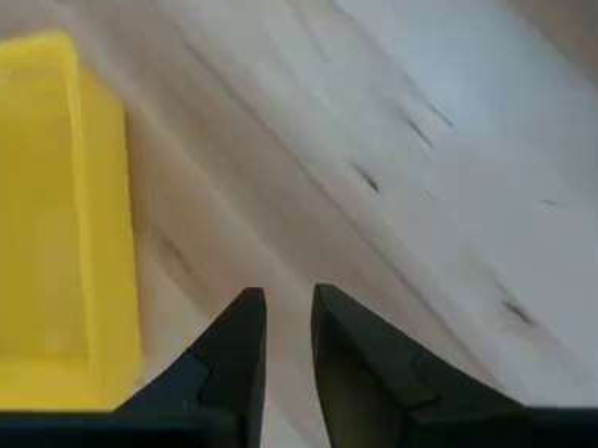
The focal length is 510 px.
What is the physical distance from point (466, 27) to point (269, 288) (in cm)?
12.8

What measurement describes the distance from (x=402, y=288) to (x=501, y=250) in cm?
4.0

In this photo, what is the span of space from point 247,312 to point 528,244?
0.148 m

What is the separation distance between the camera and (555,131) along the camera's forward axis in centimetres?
19.6

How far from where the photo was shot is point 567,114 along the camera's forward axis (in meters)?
0.194

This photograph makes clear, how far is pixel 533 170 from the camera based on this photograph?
7.80 inches

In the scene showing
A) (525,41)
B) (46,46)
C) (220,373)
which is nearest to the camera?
(220,373)

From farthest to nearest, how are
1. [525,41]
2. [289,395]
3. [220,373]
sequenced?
1. [289,395]
2. [525,41]
3. [220,373]

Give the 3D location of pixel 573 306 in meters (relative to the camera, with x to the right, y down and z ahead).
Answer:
(0.101, 0.031, 0.201)

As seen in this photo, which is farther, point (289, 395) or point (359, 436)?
point (289, 395)

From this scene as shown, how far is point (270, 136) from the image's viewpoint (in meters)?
0.213

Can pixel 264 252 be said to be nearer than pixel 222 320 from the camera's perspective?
No

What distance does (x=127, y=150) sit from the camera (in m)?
0.224

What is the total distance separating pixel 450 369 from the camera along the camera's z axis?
7.1 centimetres

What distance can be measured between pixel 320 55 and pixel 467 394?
168mm

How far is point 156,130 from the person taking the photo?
0.221 meters

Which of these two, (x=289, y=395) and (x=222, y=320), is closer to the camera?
(x=222, y=320)

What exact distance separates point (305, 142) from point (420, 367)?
151mm

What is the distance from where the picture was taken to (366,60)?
0.668ft

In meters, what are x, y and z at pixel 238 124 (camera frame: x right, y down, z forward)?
(-0.027, -0.043, 0.215)

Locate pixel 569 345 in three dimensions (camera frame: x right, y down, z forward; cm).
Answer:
(10.0, 4.6, 20.2)

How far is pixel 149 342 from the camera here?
232 millimetres

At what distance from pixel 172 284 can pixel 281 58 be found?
11.0 cm
